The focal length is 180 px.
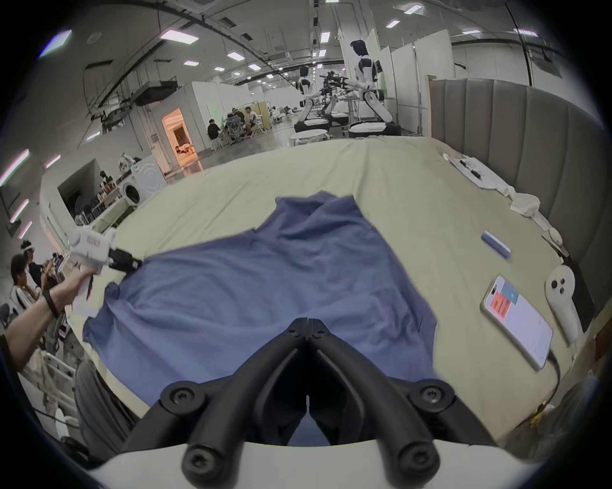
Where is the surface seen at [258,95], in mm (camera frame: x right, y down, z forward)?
(-1810, -5747, 5264)

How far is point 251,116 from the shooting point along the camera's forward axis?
5.35 meters

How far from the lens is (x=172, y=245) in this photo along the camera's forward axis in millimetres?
394

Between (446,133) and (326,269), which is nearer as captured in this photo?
(326,269)

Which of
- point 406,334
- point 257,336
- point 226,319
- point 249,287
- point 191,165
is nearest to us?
point 406,334

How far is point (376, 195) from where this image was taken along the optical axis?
370 millimetres

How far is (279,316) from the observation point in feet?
0.66

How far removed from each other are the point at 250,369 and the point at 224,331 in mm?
170

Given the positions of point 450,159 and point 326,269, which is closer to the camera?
point 326,269

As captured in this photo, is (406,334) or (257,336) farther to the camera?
(257,336)

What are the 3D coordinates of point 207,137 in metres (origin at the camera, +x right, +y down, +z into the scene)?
(-3.773, -4.112, 5.506)

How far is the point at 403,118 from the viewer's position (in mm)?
2758

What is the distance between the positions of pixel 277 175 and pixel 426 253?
50.7 centimetres

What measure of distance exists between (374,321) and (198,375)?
0.21 metres

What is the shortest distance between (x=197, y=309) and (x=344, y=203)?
0.990 feet

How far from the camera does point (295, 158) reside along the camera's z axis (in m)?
0.70

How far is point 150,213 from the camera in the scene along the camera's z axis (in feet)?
2.25

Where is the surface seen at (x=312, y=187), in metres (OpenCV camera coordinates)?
(0.017, -0.147, 0.452)

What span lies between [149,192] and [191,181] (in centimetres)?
208.9

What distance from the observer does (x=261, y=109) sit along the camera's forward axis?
17.688 ft

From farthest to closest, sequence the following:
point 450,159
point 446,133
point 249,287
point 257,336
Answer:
point 446,133 → point 450,159 → point 249,287 → point 257,336

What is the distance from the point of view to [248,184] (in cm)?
57.6

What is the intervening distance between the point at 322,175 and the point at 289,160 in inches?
10.50
